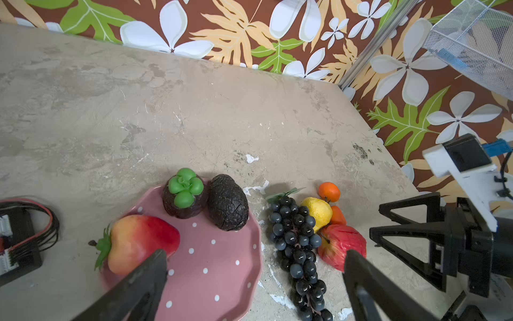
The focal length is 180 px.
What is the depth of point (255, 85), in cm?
54.3
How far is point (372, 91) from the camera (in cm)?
74.5
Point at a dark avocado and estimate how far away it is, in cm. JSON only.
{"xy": [228, 206], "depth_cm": 24.2}
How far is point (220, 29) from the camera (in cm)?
50.5
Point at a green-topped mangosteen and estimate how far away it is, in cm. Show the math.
Pixel: (184, 198)
Edges: (167, 212), (201, 179)
Size in the image = √((201 − 167)² + (212 − 179)²) = 47 px
Physical size ≈ 5.9 cm
Distance from the camera = focal length × physical size ÷ size in the image = 180 × 5.9 ÷ 47 = 22.6 cm
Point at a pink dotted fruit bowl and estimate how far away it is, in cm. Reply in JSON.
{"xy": [210, 266], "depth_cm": 24.4}
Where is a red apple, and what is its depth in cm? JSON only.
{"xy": [142, 241], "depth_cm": 18.9}
